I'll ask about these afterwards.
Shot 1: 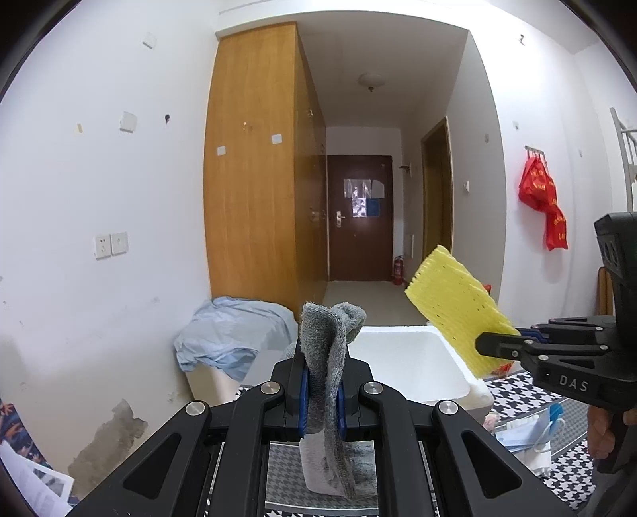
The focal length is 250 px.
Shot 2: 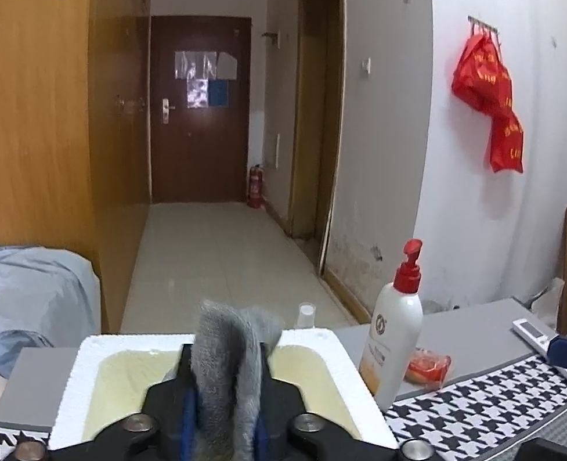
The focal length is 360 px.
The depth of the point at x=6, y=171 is 1.01 m.
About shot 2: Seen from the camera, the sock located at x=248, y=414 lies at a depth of 0.08 m.
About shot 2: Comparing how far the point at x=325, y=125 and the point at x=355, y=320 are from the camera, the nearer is the point at x=355, y=320.
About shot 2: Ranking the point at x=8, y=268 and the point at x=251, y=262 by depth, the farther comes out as the point at x=251, y=262.
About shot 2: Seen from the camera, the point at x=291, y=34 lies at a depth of 2.73 m.
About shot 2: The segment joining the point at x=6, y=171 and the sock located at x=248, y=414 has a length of 1.39 m.
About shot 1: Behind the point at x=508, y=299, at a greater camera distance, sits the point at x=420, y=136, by 1.25 m.
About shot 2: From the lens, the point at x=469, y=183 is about 1.46 m away.
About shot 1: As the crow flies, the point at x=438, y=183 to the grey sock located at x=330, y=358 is 2.94 m.
